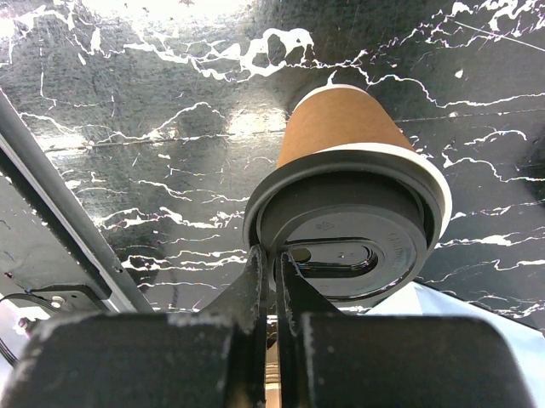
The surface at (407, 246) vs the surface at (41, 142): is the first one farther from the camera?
no
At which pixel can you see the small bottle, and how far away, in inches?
There isn't a small bottle in this view.
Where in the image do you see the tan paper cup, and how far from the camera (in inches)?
(336, 127), 5.6 inches
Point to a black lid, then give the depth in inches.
(349, 230), 5.2 inches
